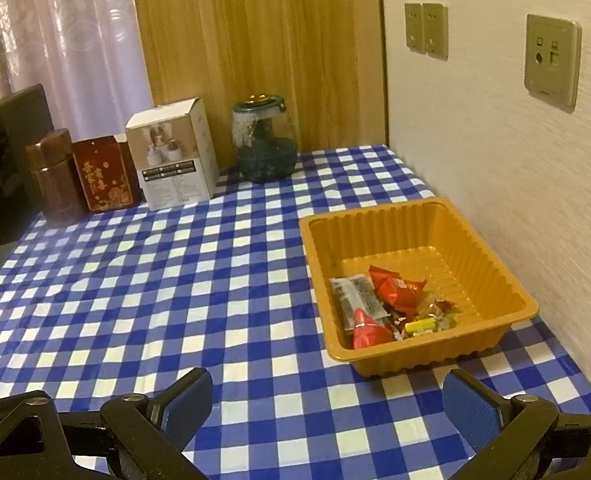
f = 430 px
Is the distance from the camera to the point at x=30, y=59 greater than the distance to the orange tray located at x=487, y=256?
yes
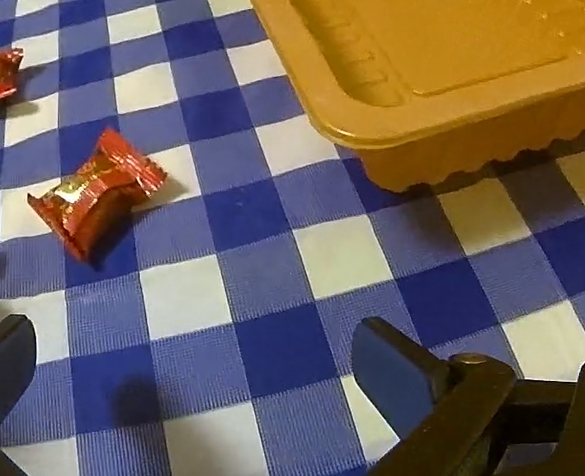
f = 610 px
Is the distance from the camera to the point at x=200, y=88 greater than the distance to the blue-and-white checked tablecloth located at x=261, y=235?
yes
